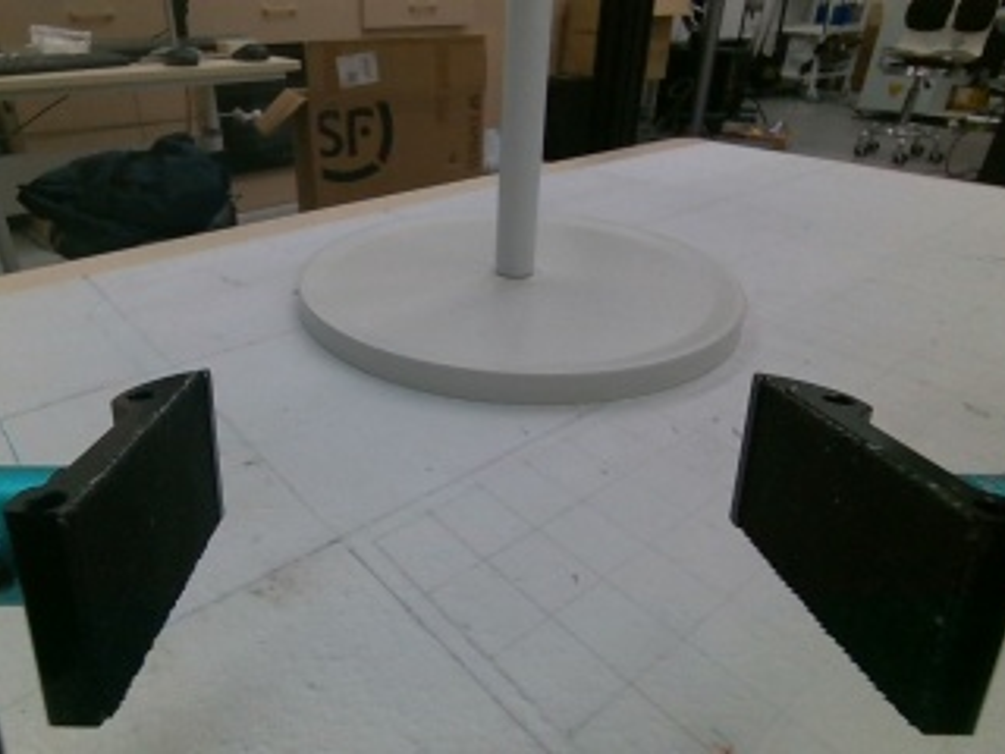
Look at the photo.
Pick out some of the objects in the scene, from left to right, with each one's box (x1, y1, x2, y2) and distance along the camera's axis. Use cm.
black computer mouse: [160, 47, 201, 66]; 161.3 cm
brown cardboard box: [258, 35, 487, 210]; 196.9 cm
white round base stand: [298, 217, 744, 405]; 29.0 cm

